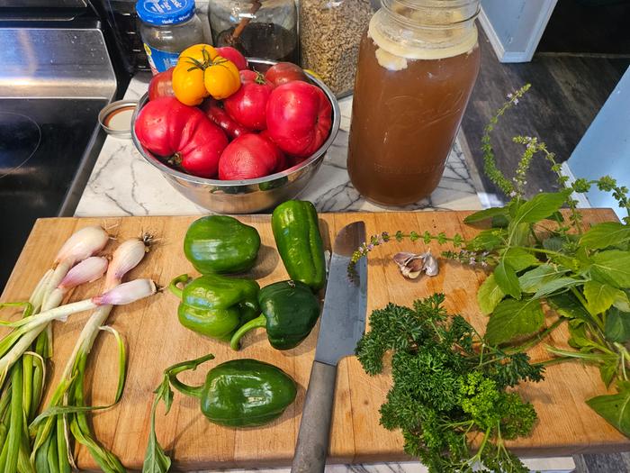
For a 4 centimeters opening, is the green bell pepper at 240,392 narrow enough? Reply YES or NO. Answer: NO
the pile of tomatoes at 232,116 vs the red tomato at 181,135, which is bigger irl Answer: pile of tomatoes
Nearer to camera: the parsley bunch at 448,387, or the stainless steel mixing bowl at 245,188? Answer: parsley bunch
